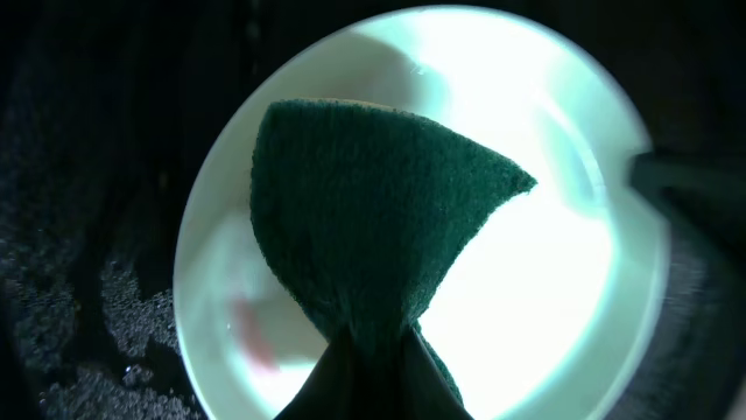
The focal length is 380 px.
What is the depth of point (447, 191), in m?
0.092
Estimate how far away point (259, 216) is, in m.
0.099
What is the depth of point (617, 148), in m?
0.168
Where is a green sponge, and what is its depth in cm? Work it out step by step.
Position in the image: (379, 188)
Edge pixels: (261, 124), (445, 271)
Span in pixels = √((445 − 261)² + (271 − 124)²) = 236 px
True span ≈ 6.0 cm
Distance = focal length × true span ÷ span in pixels = 380 × 6.0 ÷ 236 = 9.7 cm
